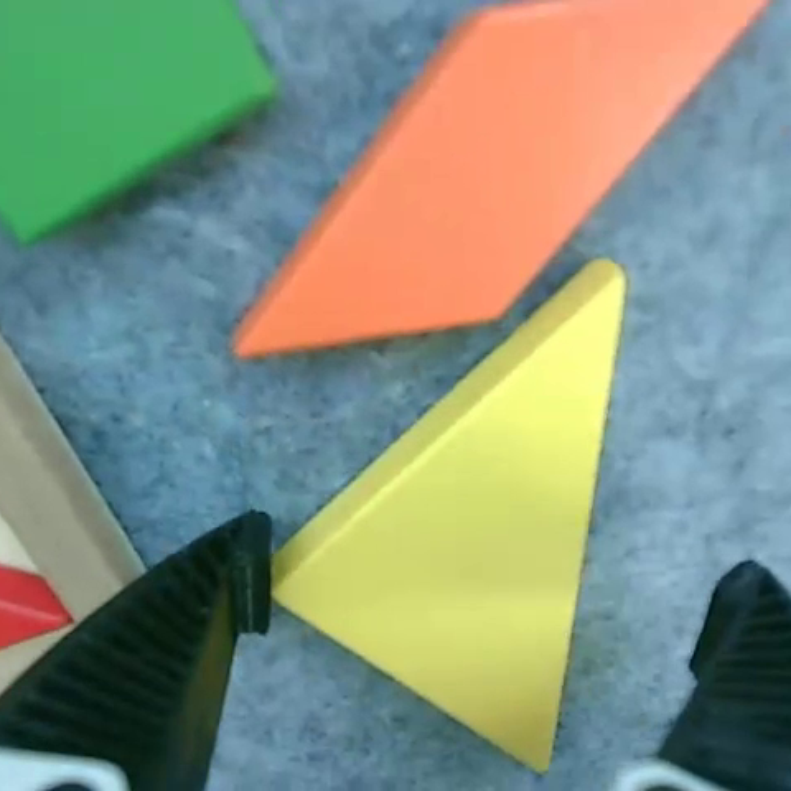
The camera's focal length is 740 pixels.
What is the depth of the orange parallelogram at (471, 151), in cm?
8.6
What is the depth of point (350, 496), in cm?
11.1
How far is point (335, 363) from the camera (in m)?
0.104
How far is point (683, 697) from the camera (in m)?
0.143
